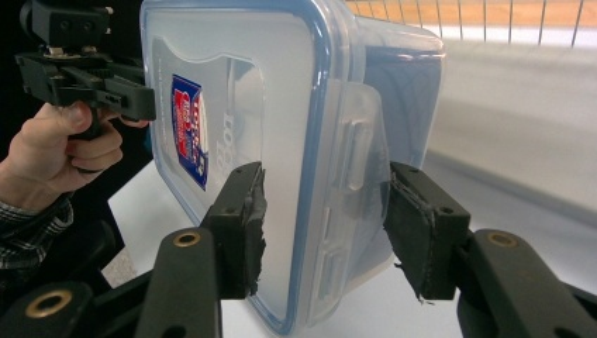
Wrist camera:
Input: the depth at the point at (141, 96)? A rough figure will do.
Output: About 21cm.
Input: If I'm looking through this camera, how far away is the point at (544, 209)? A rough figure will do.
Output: It's 22cm away.
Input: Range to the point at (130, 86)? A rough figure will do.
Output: I'd say 21cm.
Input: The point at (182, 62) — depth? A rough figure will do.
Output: Its depth is about 20cm.
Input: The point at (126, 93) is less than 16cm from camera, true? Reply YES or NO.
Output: NO
